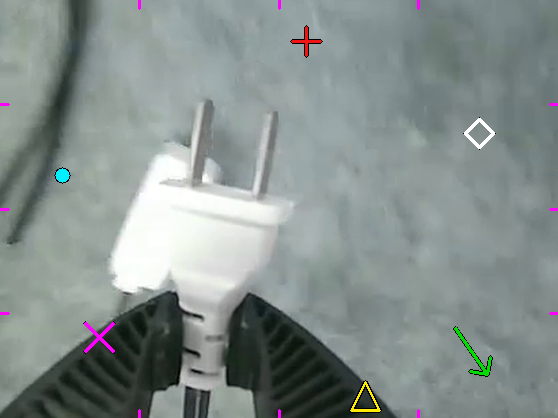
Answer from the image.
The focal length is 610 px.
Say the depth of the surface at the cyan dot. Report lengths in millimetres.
approximately 244 millimeters
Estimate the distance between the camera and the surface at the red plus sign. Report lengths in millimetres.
approximately 241 millimeters
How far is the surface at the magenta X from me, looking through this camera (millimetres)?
approximately 108 millimeters
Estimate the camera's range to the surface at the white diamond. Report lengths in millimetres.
approximately 250 millimeters
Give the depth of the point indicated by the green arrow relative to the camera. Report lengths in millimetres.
approximately 262 millimeters
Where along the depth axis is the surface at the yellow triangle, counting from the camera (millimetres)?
approximately 99 millimeters
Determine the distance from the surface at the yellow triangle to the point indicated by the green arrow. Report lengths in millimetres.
approximately 182 millimeters
